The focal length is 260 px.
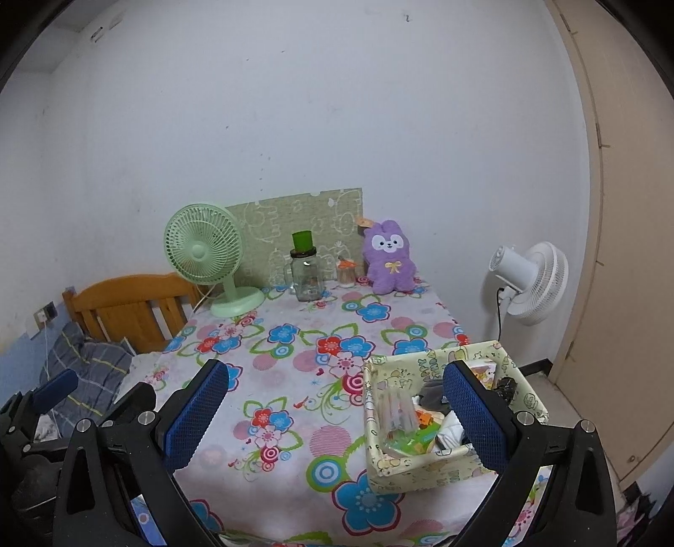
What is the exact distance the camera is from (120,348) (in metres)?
0.815

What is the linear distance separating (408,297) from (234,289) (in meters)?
0.495

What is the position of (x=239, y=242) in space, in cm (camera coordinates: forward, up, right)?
(59.2, 11.3, -23.2)

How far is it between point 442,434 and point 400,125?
2.555 ft

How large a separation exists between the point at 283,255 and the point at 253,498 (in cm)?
69.1

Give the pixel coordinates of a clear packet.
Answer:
[396, 410]

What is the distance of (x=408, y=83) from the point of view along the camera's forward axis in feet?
1.938

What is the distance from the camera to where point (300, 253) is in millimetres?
669

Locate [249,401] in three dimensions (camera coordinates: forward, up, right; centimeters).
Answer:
(39.6, -19.2, -14.6)

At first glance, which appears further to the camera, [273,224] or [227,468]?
[273,224]

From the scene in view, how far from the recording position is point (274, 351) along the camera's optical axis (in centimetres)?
52.0

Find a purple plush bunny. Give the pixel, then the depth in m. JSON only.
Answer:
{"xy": [390, 263], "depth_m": 0.689}

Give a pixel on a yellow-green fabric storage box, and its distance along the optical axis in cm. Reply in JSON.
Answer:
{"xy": [421, 467], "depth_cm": 18.2}

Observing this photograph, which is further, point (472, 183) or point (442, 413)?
point (472, 183)

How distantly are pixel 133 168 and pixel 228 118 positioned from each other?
1.341 feet

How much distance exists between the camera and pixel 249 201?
739 mm

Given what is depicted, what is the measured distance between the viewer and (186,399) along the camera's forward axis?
0.076 metres

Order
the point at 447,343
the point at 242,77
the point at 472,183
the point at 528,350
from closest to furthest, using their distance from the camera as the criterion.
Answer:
1. the point at 447,343
2. the point at 242,77
3. the point at 472,183
4. the point at 528,350

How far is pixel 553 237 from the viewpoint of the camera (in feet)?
2.574

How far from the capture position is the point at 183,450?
6.3cm

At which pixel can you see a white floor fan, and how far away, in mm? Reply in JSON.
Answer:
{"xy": [529, 282], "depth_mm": 649}
